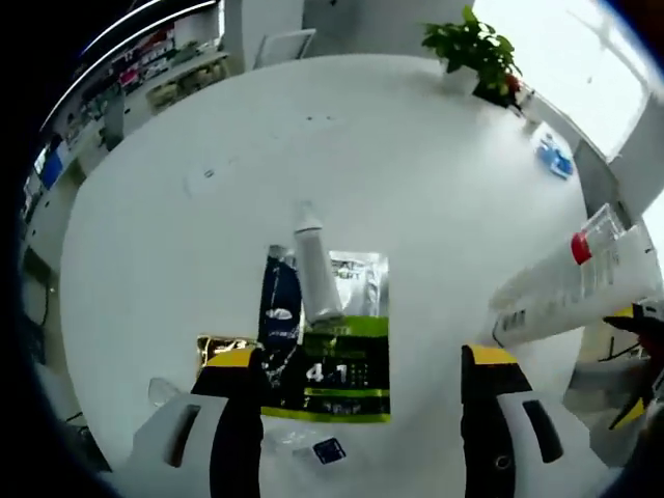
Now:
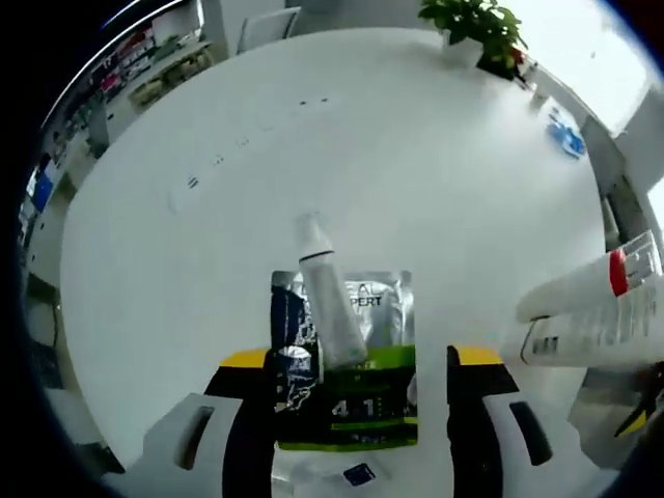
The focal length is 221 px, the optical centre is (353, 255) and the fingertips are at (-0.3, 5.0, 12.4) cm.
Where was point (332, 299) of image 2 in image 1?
[317, 266]
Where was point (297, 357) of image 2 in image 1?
[281, 319]
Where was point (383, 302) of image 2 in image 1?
[361, 278]
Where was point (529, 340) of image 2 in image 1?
[500, 319]
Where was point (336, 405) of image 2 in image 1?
[311, 367]
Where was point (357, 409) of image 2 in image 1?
[331, 374]
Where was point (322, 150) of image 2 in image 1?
[322, 158]
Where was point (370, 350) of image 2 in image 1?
[348, 316]
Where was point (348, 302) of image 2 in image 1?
[330, 270]
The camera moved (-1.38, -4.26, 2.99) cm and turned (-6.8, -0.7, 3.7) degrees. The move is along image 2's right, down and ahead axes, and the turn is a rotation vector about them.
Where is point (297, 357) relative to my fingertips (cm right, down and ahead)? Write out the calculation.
Match in image 1: (281, 319)
Lens distortion: too large to triangulate
Estimated depth ~ 15.6 cm
Right of the camera ~ -4.4 cm
Down from the camera ~ 8.0 cm
Offset = (right, down, depth) - fingertips = (-4.4, 8.0, 15.6) - (-0.3, 5.0, 12.4) = (-4.1, 3.0, 3.2) cm
Would closing now pinch that exact spot? no
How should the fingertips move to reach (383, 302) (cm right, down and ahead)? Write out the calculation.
Match in image 1: (361, 278)
Lens distortion: small
Without the rotation = (361, 278) rotated by (6.8, 0.7, -3.7) degrees = (364, 251)
Disparity in y = 251 - 302 = -51 px
Pixels from centre = 251 - 255 = -4 px
Depth = (focal length * move down - pixels from centre * move ahead) / disparity = (221 * (-4.26) - (-4) * 2.99) / (-51) = (-941.46 - (-11.96)) / (-51) = -929.5 / (-51) = 18.2 cm
Right of the camera = (x - centre x) * depth / focal length = (383 - 353) * 18.2 / 221 = 2.5 cm
Down from the camera = (y - centre y) * depth / focal length = (302 - 255) * 18.2 / 221 = 3.9 cm
Offset = (right, down, depth) - fingertips = (2.5, 3.9, 18.2) - (-0.3, 5.0, 12.4) = (2.8, -1.1, 5.8) cm
Would closing now pinch that exact spot? no
